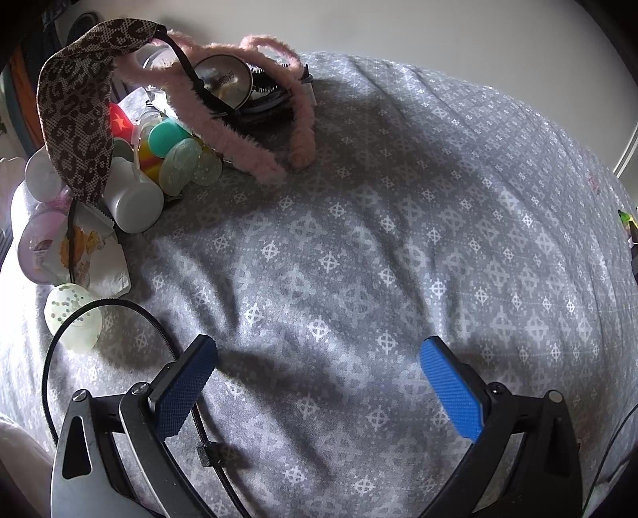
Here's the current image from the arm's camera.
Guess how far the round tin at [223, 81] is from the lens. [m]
0.134 m or so.

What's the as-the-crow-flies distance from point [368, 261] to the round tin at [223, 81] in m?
Approximately 0.165 m.

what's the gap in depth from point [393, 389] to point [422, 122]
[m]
Around 0.130 m, I think.

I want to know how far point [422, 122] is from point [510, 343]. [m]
Roughly 0.253 m.

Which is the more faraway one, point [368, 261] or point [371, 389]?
I'd go with point [368, 261].

